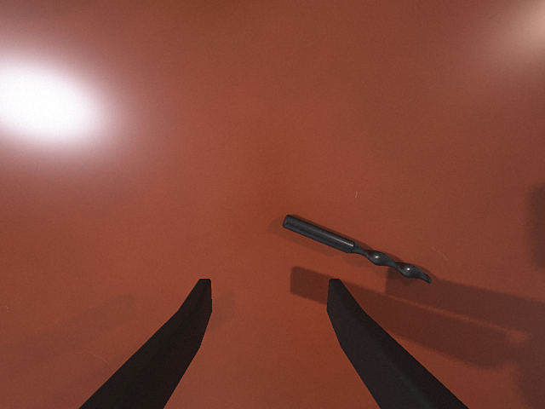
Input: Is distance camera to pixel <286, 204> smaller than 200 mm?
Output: yes
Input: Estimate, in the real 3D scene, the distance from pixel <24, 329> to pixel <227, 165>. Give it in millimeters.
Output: 159 mm
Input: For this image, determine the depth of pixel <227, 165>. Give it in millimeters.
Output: 127 mm
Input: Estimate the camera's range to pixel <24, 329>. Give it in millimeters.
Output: 146 mm
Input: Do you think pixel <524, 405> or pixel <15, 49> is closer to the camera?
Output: pixel <15, 49>
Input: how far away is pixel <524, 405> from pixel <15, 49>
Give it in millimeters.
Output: 356 mm
